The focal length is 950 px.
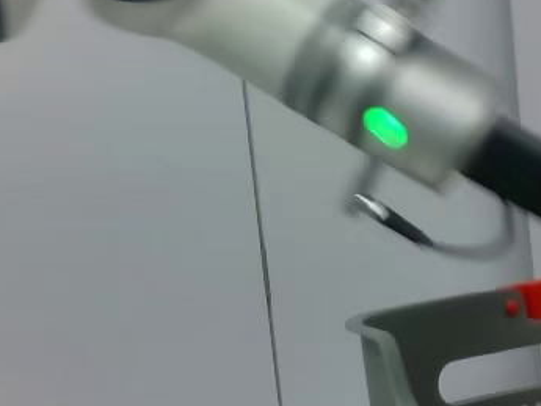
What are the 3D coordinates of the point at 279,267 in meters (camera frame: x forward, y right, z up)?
(0.857, 0.009, -0.058)

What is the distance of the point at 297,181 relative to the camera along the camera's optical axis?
2.808 ft

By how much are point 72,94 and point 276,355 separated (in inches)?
11.58

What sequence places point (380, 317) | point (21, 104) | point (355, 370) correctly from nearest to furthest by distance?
point (380, 317) < point (21, 104) < point (355, 370)

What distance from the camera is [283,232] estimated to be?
855mm

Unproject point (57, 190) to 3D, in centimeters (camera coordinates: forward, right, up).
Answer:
(78.6, -17.7, 1.0)

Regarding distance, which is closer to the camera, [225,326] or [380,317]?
[380,317]

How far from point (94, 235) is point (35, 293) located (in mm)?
68

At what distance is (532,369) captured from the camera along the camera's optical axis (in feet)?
3.11

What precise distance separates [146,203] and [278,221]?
0.12 m

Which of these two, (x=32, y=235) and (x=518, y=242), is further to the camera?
(x=518, y=242)

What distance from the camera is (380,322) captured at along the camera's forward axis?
537mm

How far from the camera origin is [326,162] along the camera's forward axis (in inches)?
34.03

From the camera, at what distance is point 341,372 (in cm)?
88.2

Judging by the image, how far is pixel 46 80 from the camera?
0.78m

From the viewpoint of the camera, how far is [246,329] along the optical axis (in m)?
0.85

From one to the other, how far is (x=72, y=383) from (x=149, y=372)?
66mm

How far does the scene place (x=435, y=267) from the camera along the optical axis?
90.7 cm

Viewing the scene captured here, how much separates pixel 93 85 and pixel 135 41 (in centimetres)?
5.2

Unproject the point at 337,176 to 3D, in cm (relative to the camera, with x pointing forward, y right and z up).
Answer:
(86.9, 6.2, 2.4)

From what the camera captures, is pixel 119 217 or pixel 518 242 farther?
pixel 518 242

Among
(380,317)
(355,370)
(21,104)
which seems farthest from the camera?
(355,370)

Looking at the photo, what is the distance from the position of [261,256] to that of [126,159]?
150 millimetres
